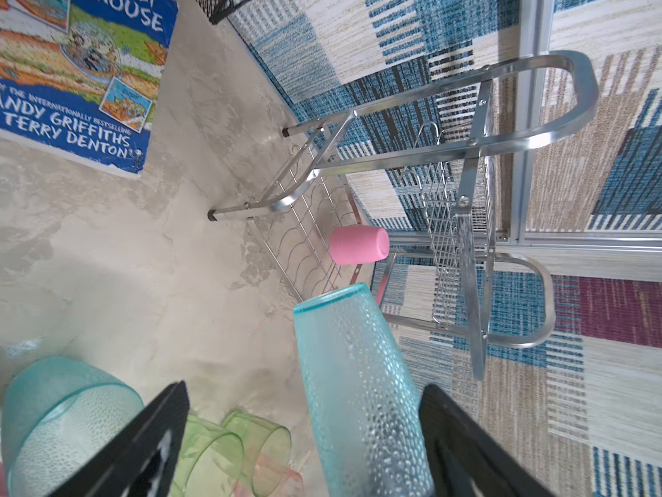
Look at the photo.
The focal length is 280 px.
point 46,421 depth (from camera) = 0.165 m
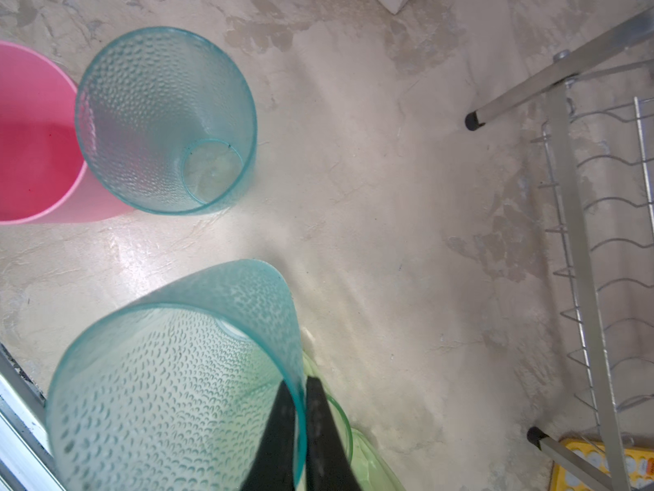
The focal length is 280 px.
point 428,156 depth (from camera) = 0.273 m
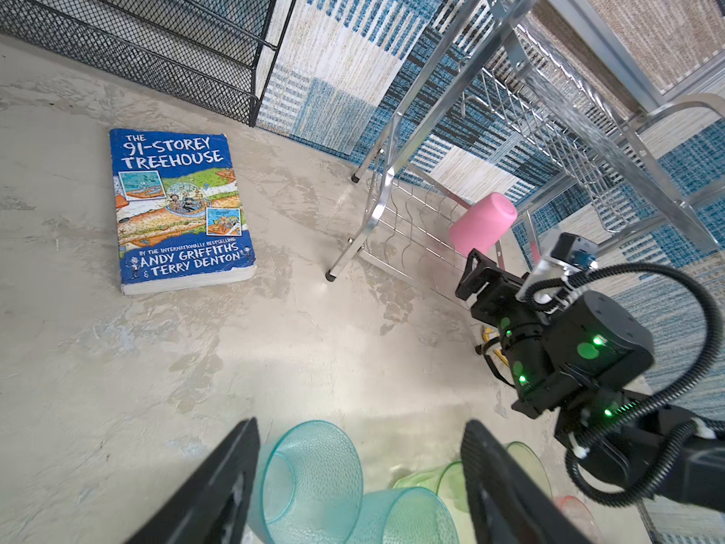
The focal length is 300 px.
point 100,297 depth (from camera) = 0.296 m
